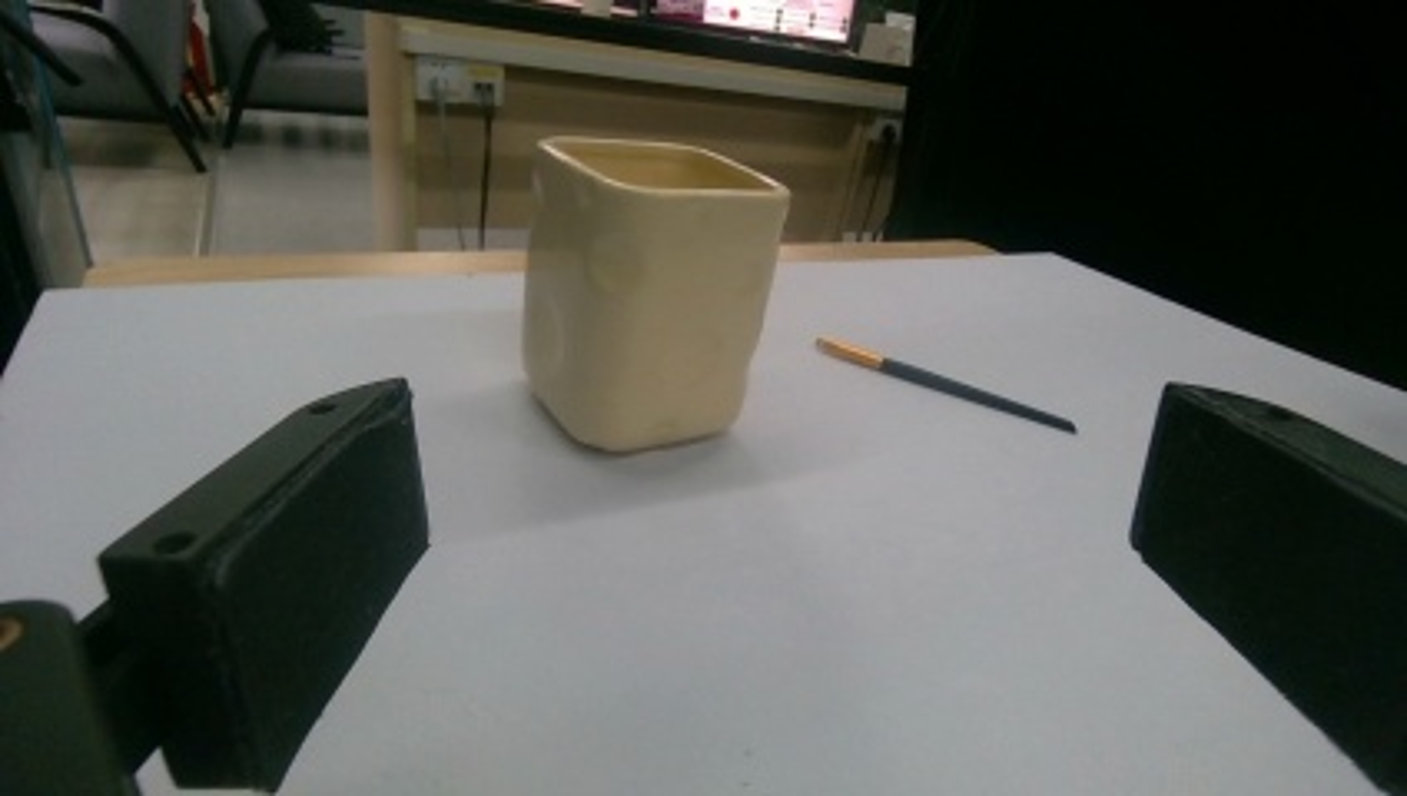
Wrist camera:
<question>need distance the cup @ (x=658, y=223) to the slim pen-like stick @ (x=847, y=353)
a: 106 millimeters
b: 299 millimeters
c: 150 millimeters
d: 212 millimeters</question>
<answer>d: 212 millimeters</answer>
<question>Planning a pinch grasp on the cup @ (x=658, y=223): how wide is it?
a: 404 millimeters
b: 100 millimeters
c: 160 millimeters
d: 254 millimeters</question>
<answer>b: 100 millimeters</answer>
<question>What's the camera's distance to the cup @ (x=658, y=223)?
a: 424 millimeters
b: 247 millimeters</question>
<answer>b: 247 millimeters</answer>
